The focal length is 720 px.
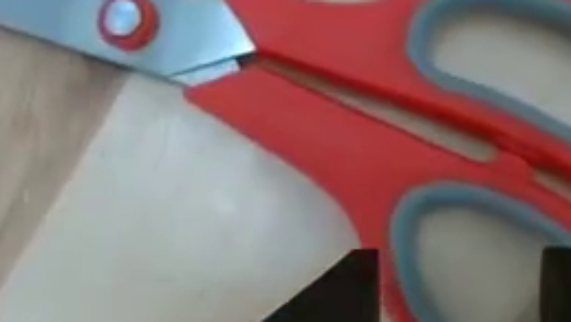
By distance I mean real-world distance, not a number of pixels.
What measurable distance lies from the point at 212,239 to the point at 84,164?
0.03 metres

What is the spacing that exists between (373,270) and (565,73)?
6.2 centimetres

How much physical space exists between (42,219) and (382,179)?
6.6 cm

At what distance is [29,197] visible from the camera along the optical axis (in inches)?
5.80

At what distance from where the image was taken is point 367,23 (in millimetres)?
131

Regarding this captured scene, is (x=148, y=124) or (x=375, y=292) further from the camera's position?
(x=148, y=124)

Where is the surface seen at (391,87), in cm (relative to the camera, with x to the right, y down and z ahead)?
(1.9, -1.3, 12.8)

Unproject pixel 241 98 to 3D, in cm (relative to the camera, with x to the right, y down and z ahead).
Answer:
(-0.8, -1.2, 13.6)

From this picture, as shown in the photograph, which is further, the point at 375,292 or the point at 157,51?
the point at 157,51

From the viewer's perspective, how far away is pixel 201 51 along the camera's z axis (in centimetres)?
14.0

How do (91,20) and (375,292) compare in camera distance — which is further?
(91,20)

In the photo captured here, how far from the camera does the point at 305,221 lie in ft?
0.45

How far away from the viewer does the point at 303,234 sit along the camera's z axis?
136 mm

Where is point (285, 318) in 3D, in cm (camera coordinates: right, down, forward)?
(0.0, 1.7, 8.0)

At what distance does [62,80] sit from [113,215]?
0.095 feet

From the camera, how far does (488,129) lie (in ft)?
0.41

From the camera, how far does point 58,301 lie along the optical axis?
143 mm

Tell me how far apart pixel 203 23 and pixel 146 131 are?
0.078ft

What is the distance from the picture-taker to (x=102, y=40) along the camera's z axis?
0.473 ft

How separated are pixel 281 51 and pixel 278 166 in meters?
0.02

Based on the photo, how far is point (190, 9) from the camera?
0.461 feet
